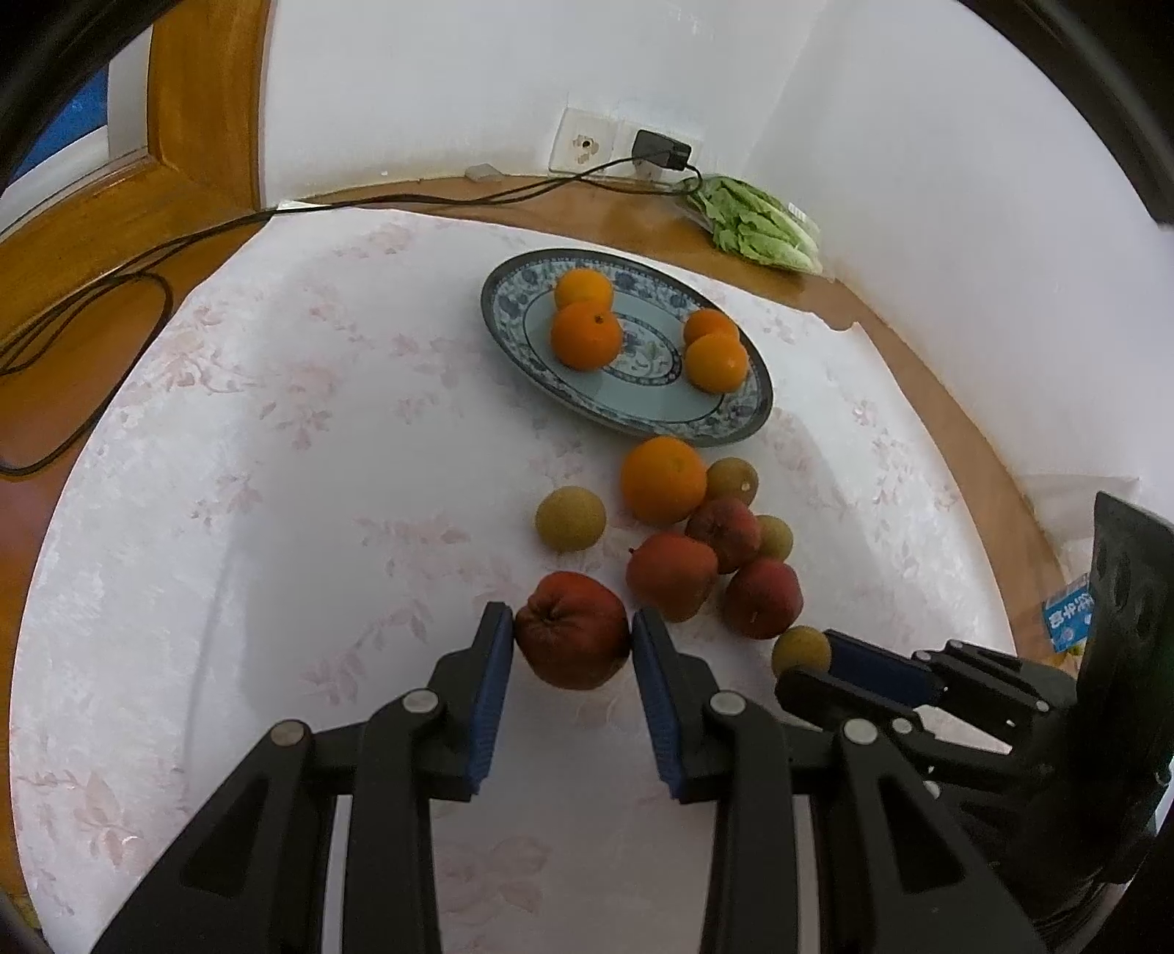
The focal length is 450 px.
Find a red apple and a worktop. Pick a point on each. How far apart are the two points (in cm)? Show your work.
Red apple: pixel (573, 641), depth ≈ 10.8 cm
Worktop: pixel (257, 588), depth ≈ 12.5 cm
Gap in the image plane ≈ 10.7 cm
Depth gap = 12.5 - 10.8 = 1.7 cm
Distance = √(gap in the image plane² + depth gap²) = √(10.7² + 1.7²) = 10.8 cm
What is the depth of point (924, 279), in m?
0.466
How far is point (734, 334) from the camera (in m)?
0.244
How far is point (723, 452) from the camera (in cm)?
22.7
